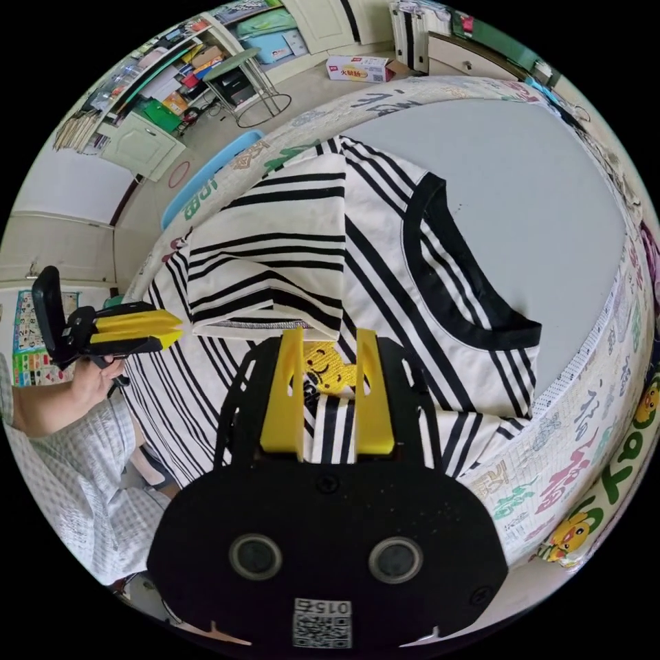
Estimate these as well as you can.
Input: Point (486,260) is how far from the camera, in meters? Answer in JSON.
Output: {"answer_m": 0.145}
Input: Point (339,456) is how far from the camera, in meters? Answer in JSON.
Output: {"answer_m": 0.199}
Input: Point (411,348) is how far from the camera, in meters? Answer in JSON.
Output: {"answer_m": 0.166}
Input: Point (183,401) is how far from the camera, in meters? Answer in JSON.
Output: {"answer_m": 0.241}
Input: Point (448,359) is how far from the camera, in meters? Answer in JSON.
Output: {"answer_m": 0.157}
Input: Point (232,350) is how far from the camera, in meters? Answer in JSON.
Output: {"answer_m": 0.214}
